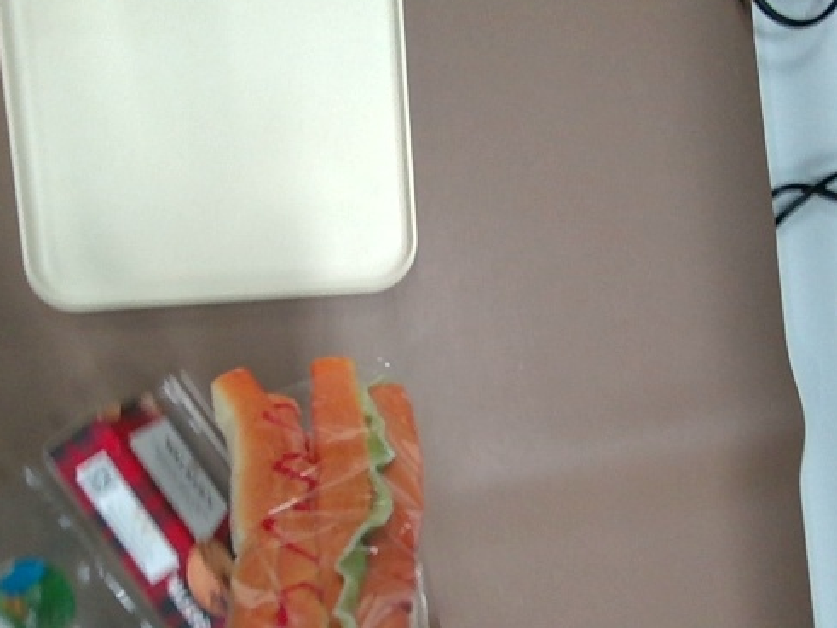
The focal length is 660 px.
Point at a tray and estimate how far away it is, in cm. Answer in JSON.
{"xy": [200, 128], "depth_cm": 44.6}
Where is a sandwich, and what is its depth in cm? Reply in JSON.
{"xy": [319, 538], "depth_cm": 13.1}
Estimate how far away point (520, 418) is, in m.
0.480
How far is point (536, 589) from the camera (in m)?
0.493
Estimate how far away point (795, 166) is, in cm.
46.9
